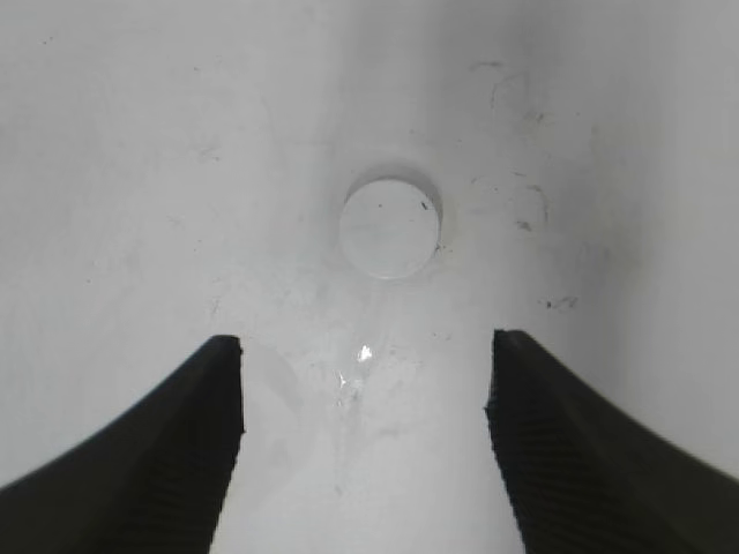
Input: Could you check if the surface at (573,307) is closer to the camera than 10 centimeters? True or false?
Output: False
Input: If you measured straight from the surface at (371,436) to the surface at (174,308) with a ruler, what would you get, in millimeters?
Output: 95 millimeters
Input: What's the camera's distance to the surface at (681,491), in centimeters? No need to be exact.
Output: 7 centimeters
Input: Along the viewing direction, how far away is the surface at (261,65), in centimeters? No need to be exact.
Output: 21 centimeters
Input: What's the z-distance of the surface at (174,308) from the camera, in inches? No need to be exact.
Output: 9 inches
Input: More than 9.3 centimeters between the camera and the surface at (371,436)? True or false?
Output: True
